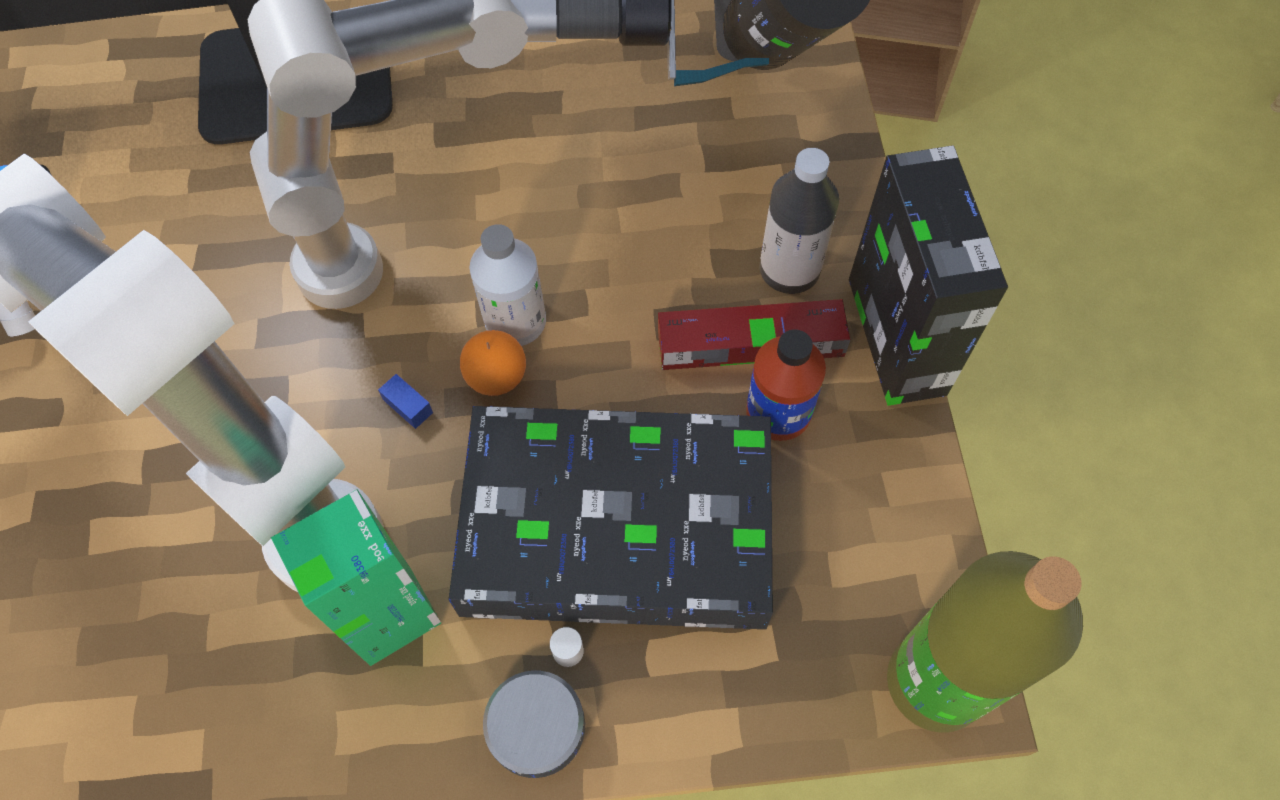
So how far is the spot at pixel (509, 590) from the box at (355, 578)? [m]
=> 0.172 m
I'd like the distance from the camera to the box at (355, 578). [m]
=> 0.787 m
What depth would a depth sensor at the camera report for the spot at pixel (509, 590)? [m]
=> 0.926 m
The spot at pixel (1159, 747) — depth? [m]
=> 1.821 m
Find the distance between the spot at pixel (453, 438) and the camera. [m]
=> 1.054 m
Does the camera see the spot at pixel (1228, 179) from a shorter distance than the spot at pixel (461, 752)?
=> no
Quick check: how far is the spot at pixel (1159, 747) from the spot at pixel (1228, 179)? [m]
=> 1.256 m
